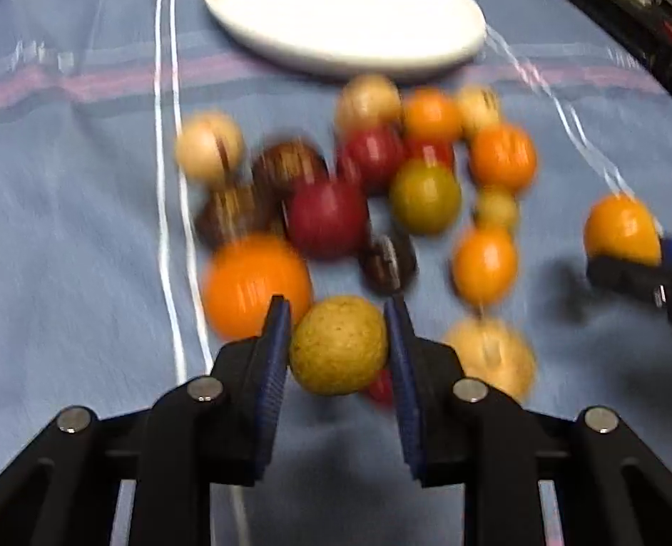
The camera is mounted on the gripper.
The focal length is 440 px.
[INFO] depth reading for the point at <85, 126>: 9.2 inches
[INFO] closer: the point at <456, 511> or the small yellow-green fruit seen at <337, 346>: the small yellow-green fruit seen at <337, 346>
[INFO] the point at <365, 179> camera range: 9.0 inches
